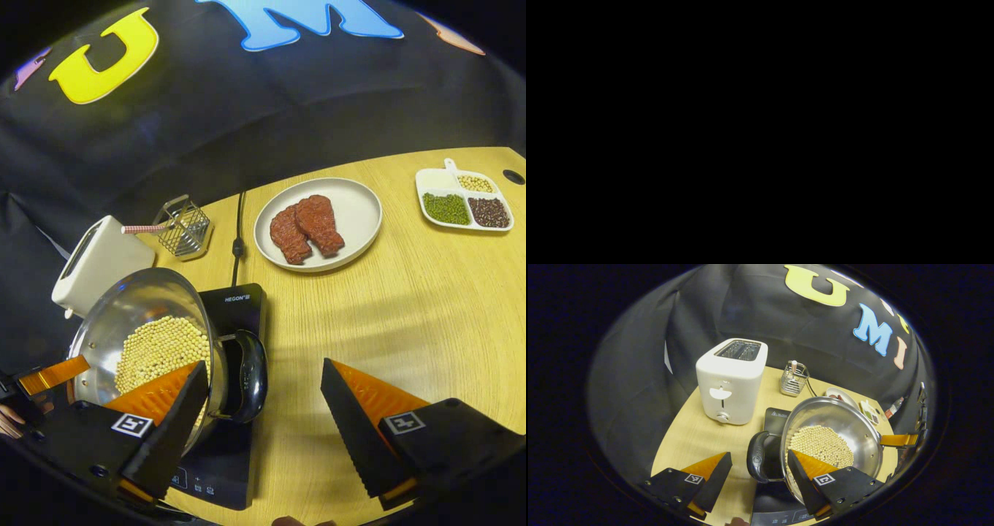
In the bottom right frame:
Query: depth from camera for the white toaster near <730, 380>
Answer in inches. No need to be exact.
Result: Roughly 7 inches.
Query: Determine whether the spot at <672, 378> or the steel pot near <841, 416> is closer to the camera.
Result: The steel pot near <841, 416>, it seems.
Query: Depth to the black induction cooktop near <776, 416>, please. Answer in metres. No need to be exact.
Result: I'd say 0.28 metres.
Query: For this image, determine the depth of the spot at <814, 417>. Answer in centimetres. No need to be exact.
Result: About 24 centimetres.
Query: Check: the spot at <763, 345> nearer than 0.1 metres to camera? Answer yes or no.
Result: no
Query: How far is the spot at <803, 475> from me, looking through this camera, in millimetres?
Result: About 78 millimetres.
